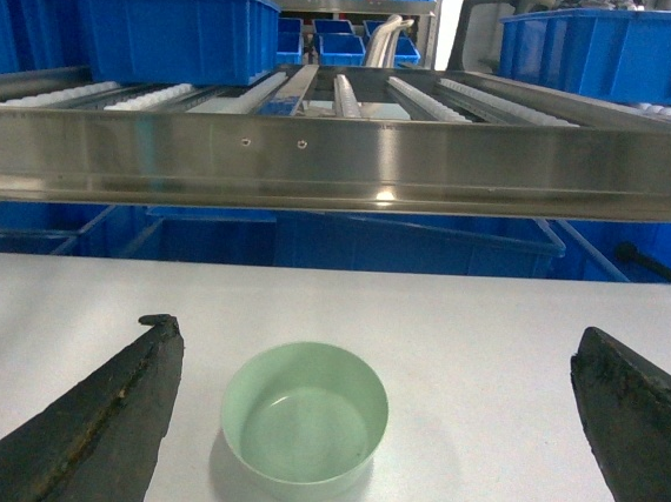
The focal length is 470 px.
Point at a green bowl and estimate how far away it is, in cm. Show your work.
Position in the image: (304, 426)
Edge pixels: (252, 470), (361, 360)
Apparent span = sqrt((361 - 252)^2 + (470 - 360)^2) = 155 px
Physical span: about 11.2 cm
Depth = focal length * physical span / apparent span = 470 * 11.2 / 155 = 34.0 cm
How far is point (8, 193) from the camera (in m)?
0.492
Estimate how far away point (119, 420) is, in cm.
7.4
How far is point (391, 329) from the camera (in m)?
0.469
